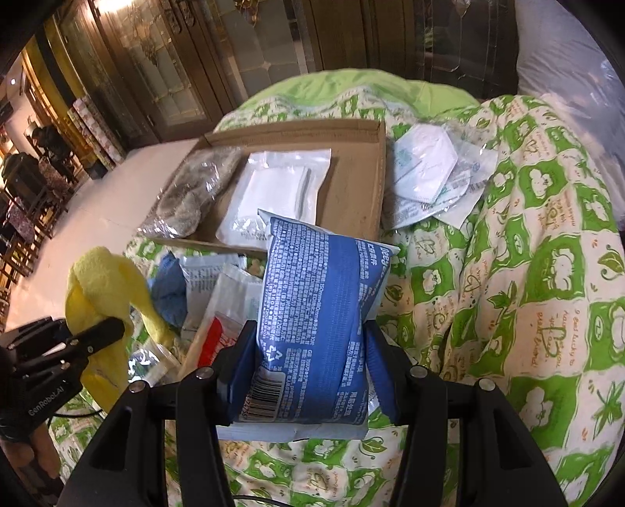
In this image, the depth of the blue cloth at column 168, row 288 is roughly 21.0 centimeters.
The z-distance from the camera to the blue printed packet at column 316, row 311 is 10.1 centimeters.
Between the spot at pixel column 158, row 97 and the blue cloth at column 168, row 288, the distance is 180.2 centimeters.
The distance of the spot at pixel column 340, row 195 from the blue printed packet at column 316, row 311 is about 19.5 centimeters.
